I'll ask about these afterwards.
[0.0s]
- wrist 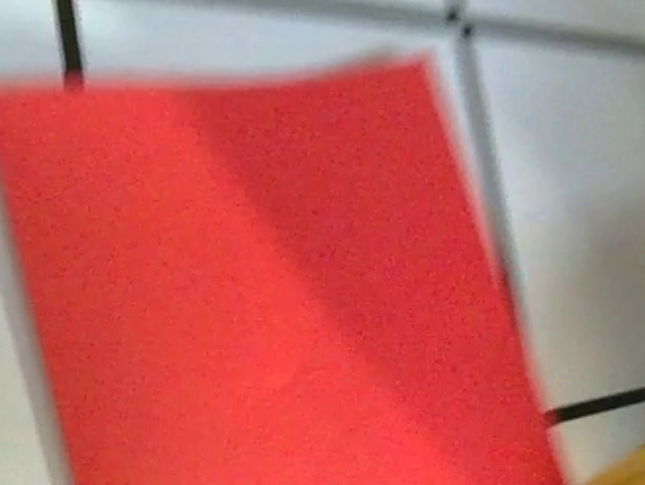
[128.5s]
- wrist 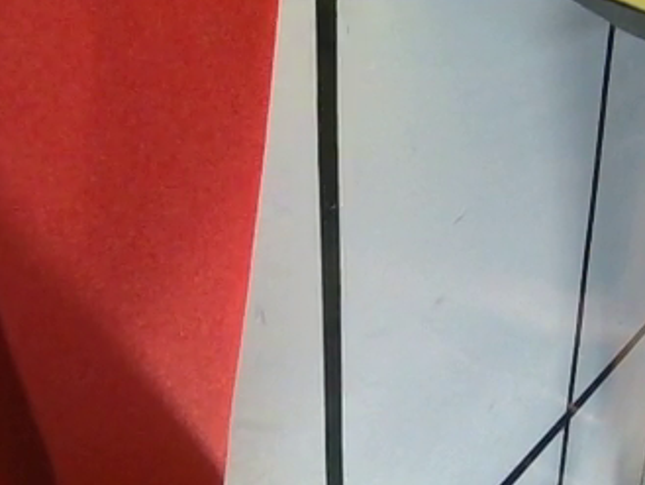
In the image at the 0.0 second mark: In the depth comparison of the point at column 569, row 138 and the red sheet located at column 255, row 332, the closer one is the red sheet located at column 255, row 332.
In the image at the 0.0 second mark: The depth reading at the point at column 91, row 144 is 14.1 centimeters.
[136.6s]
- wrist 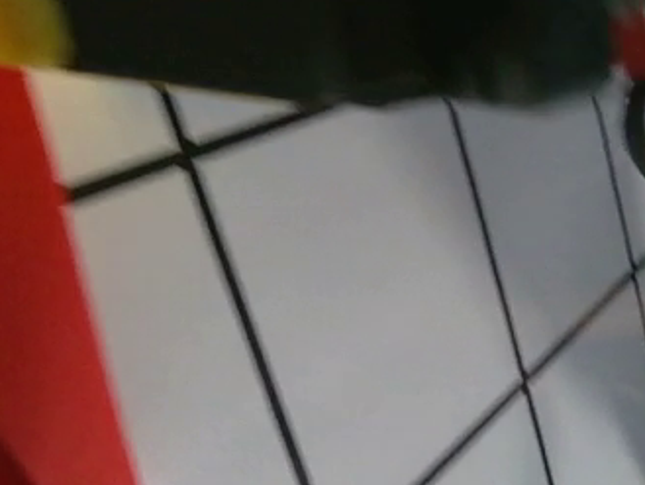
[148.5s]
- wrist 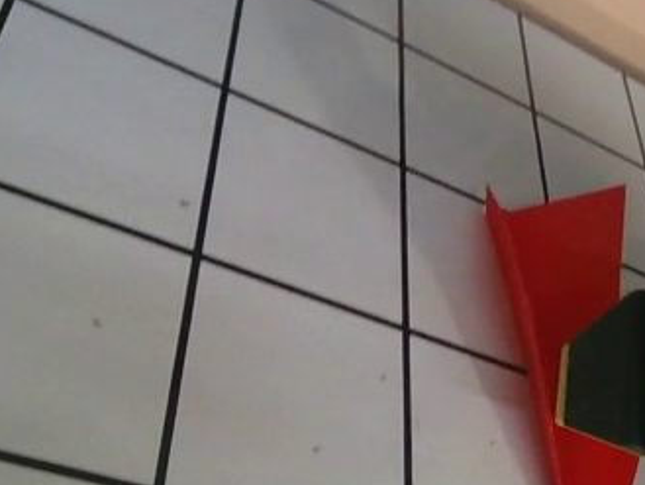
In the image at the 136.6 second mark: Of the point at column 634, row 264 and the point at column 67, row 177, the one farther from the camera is the point at column 634, row 264.
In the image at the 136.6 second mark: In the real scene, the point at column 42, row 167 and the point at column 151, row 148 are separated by 2.5 centimeters, point to point.
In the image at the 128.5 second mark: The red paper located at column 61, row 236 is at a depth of 6.1 centimeters.
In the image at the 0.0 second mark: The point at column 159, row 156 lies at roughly 14.8 centimeters from the camera.
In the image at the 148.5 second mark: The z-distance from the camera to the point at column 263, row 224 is 33.7 centimeters.
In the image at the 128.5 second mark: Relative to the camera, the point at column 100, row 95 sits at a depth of 6.2 centimeters.
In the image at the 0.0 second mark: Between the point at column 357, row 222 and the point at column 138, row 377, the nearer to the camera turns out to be the point at column 138, row 377.
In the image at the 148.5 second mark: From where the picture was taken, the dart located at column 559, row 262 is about 41.0 centimeters away.
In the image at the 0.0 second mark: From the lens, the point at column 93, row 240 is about 13.7 centimeters away.
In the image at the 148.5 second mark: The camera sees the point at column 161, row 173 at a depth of 32.5 centimeters.
